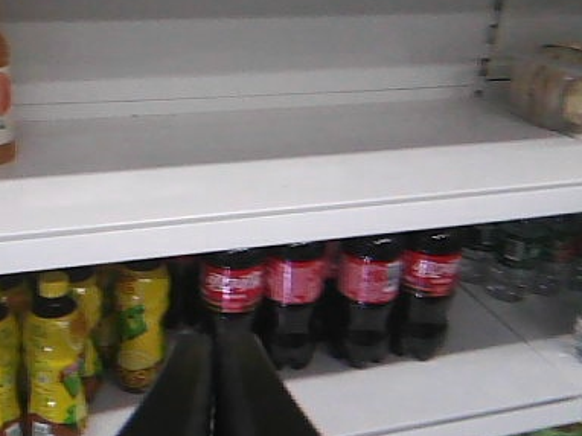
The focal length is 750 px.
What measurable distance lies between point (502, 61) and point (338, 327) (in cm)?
47.1

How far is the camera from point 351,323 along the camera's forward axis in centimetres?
98.1

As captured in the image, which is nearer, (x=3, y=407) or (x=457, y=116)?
(x=3, y=407)

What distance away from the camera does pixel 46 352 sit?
75.9 cm

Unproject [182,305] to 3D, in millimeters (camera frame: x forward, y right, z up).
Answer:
(995, -145, -117)

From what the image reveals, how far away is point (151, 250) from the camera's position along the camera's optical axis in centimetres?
68.5

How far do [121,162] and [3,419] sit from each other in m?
0.299

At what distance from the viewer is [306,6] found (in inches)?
39.68

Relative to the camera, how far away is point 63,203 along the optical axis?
0.709m

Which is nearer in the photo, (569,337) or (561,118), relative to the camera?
(561,118)

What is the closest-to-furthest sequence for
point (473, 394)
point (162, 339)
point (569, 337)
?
1. point (162, 339)
2. point (473, 394)
3. point (569, 337)

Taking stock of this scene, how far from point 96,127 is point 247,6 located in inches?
10.01

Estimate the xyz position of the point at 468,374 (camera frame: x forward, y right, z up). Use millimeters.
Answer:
(1028, 230, -205)

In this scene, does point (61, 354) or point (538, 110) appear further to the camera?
point (538, 110)

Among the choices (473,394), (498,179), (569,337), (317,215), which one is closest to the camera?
(317,215)

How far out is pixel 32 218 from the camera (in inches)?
26.50

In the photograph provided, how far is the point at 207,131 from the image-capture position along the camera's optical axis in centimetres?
92.7

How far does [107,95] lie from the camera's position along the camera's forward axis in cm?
95.7

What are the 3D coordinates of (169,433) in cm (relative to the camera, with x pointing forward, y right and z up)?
(8.5, -1.4, -2.4)

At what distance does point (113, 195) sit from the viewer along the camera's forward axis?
0.733 meters

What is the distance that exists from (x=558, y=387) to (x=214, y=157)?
54.4 centimetres

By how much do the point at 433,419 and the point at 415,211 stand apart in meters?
0.299

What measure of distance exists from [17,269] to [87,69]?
37.7 centimetres
